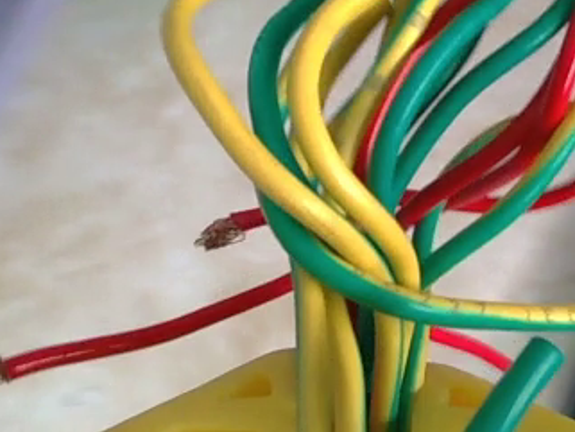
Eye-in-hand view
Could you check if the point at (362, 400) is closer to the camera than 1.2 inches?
No.
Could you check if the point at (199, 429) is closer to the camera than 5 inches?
Yes.
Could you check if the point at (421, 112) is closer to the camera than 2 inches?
No.
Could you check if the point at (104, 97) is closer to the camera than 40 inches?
Yes.
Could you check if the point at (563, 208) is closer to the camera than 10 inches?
No.
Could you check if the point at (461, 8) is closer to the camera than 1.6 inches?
No.
